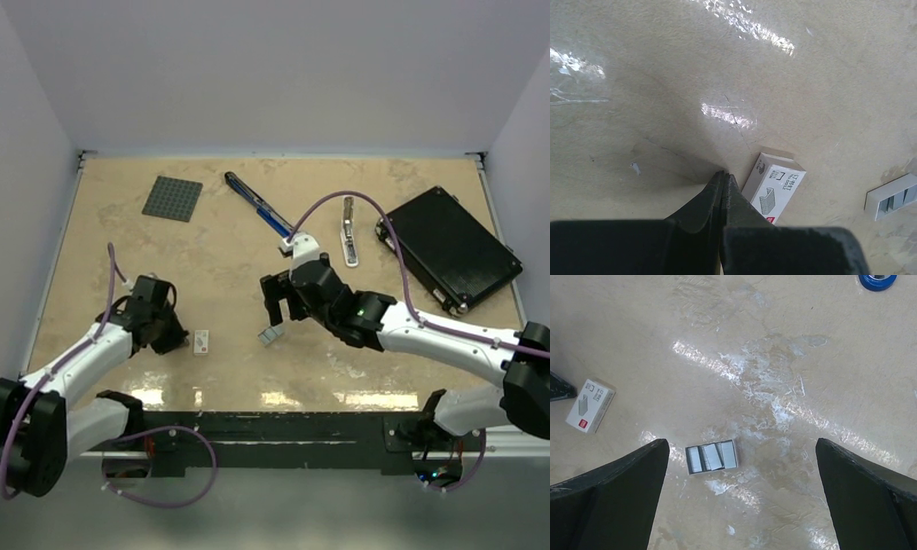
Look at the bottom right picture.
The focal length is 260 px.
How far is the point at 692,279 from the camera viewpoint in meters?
0.301

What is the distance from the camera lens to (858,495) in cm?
9.3

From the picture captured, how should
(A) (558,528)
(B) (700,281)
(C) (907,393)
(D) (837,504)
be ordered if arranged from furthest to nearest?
(B) (700,281) → (C) (907,393) → (D) (837,504) → (A) (558,528)

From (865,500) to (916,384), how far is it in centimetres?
22.6

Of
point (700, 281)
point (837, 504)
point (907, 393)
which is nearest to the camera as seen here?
point (837, 504)

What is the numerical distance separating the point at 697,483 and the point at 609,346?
19.2 cm

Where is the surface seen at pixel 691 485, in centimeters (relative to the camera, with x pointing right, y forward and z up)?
(-4.5, 28.1, -7.8)

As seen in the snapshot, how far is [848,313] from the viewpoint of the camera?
0.887ft

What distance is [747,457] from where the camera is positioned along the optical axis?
0.899 ft

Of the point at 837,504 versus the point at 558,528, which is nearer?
the point at 558,528

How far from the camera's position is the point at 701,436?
0.284 m

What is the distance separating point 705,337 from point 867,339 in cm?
17.6

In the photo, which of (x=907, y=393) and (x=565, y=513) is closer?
(x=565, y=513)

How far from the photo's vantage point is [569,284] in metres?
0.326

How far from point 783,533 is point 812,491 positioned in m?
0.053

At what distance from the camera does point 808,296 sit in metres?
0.279

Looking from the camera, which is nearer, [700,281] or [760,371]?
[760,371]

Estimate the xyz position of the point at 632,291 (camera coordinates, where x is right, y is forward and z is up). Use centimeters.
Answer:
(-12.0, 31.2, 14.6)

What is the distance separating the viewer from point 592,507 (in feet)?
0.254

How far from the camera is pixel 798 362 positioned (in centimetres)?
27.4

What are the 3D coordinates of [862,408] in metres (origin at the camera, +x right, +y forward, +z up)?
(0.133, 0.260, 0.004)

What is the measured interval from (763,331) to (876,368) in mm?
124

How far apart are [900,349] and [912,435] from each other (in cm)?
8.9
